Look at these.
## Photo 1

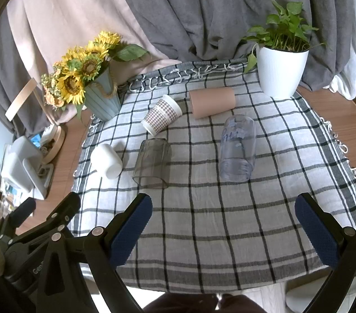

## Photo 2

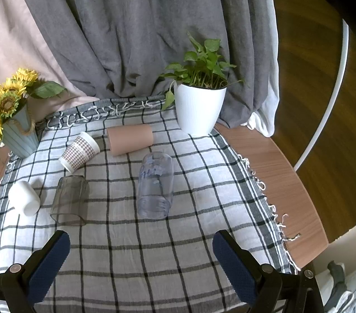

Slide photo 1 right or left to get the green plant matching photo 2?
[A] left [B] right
A
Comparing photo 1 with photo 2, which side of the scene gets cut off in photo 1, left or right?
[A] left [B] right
B
